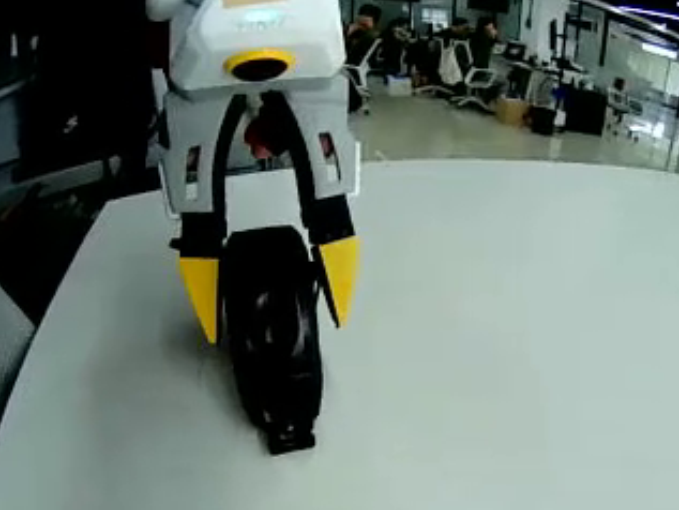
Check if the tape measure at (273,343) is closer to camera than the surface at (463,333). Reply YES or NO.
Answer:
YES
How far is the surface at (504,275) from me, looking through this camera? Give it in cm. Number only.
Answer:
36.1
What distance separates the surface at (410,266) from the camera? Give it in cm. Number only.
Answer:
37.0
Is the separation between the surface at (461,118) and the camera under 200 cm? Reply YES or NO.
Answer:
NO
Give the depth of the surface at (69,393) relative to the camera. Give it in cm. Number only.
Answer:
24.4
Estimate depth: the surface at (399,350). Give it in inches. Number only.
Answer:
10.9
